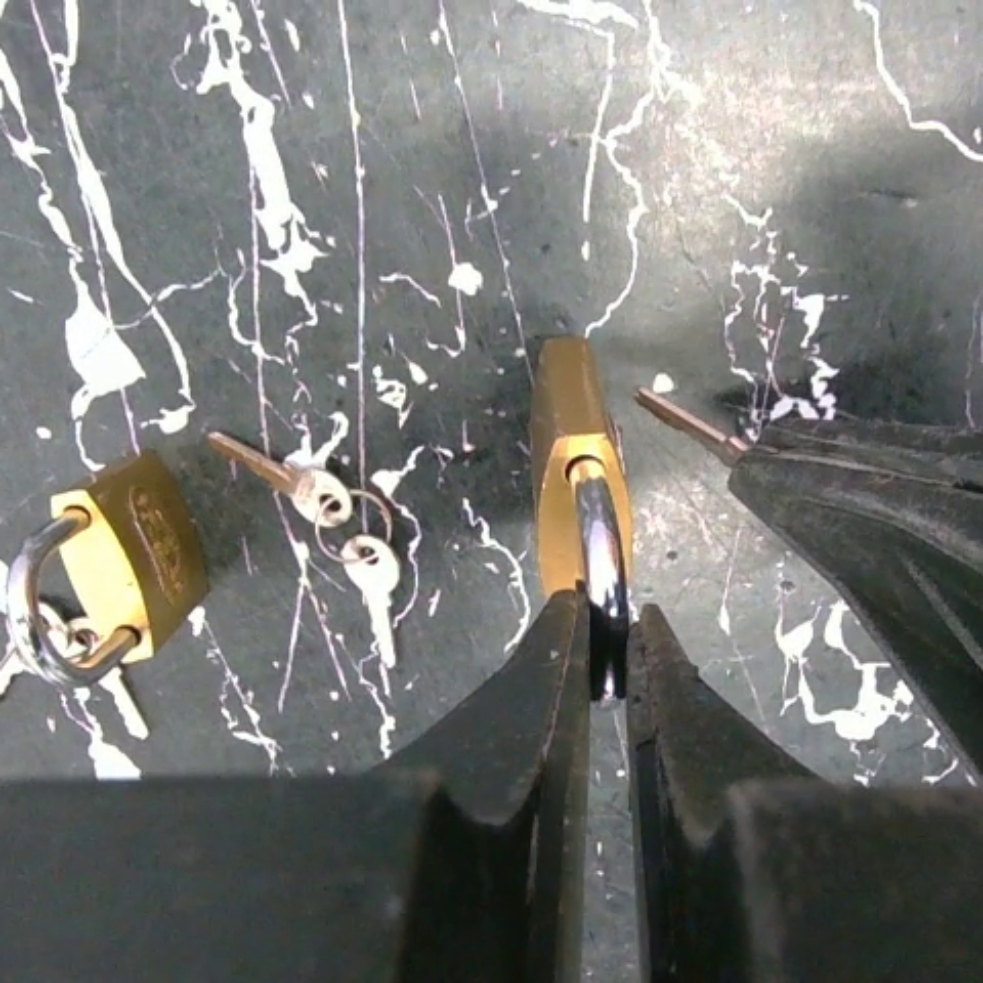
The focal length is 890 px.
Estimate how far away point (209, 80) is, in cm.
17.4
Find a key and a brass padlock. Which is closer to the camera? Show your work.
Key: pixel (369, 562), depth ≈ 20.4 cm
Brass padlock: pixel (123, 533), depth ≈ 17.2 cm
Depths: 17.2 < 20.4
Closer to the camera: brass padlock
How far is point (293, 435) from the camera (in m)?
0.20
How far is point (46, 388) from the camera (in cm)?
19.0
